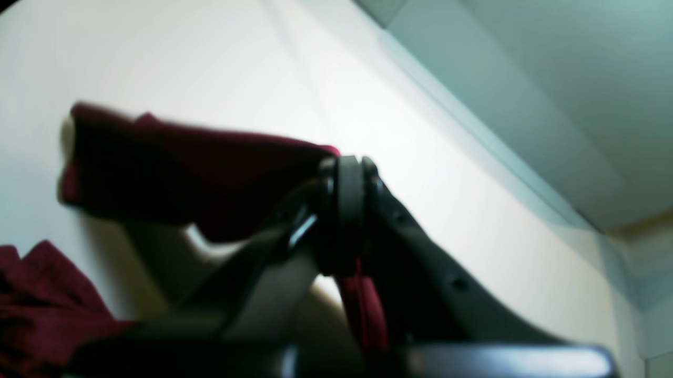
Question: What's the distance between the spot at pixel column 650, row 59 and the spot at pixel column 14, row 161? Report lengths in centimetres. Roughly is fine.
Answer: 68 centimetres.

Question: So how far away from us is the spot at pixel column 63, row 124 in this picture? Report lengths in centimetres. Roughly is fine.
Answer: 19 centimetres.

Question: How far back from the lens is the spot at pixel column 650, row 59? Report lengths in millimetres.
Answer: 379 millimetres.

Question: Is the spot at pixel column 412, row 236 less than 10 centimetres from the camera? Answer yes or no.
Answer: Yes.

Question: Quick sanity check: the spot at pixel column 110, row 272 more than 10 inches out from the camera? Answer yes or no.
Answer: No.

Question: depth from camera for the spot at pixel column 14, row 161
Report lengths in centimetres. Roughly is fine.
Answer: 17 centimetres.

